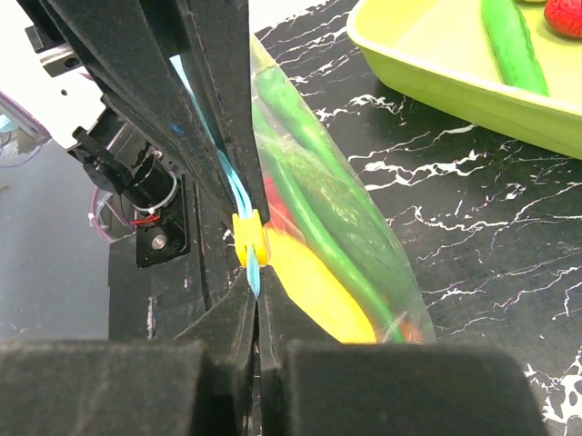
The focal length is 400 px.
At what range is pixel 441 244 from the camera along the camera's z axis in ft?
1.206

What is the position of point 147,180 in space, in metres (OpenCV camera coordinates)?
(-0.168, -0.044, 0.449)

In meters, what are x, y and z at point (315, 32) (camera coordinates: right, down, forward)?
(0.035, -0.280, 0.599)

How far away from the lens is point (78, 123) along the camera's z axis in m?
0.367

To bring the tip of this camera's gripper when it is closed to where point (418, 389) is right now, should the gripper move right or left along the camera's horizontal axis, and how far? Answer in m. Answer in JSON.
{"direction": "right", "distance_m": 0.023}

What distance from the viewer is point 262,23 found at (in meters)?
0.657

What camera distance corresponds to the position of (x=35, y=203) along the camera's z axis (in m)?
0.594

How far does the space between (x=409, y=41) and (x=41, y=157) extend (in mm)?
616

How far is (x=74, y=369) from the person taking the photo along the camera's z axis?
0.102 ft

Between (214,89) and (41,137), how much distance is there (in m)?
0.736

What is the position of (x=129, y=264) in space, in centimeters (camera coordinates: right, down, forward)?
(-19.8, 5.7, 46.9)

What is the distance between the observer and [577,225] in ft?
1.120

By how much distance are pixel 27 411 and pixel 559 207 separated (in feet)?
1.348

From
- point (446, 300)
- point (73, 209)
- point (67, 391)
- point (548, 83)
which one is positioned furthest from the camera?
point (73, 209)

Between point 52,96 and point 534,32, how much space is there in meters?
0.512

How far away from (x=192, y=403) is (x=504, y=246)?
0.371 meters

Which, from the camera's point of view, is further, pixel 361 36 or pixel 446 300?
pixel 361 36

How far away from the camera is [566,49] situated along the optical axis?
1.420 feet

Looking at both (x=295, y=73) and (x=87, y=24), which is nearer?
(x=87, y=24)

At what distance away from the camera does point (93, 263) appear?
1.599 feet

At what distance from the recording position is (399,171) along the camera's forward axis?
1.386 feet

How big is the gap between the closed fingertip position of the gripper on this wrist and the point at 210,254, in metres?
0.308

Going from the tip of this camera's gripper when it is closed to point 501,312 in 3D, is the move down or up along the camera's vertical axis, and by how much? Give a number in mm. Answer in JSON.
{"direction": "down", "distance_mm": 54}

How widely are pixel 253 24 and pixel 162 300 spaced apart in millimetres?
486

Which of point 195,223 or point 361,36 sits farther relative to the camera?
point 195,223

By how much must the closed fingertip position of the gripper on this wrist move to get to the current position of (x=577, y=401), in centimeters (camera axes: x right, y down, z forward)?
(20.8, 10.5, 13.2)

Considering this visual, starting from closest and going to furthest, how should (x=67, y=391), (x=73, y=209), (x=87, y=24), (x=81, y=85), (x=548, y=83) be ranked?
1. (x=67, y=391)
2. (x=87, y=24)
3. (x=81, y=85)
4. (x=548, y=83)
5. (x=73, y=209)
